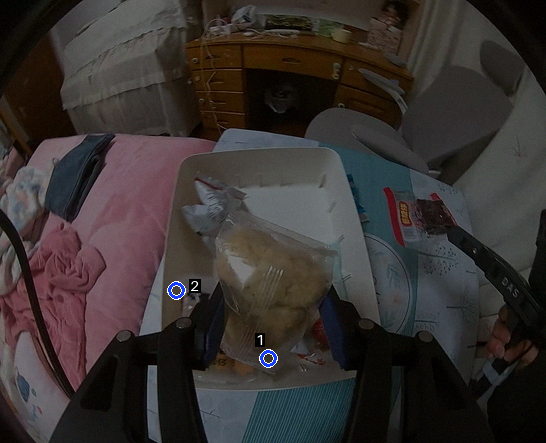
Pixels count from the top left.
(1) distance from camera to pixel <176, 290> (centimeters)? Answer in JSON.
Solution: {"result_cm": 23.7}
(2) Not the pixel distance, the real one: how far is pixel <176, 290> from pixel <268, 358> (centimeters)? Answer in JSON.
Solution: {"result_cm": 17.9}
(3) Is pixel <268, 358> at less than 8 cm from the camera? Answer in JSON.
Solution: {"result": false}
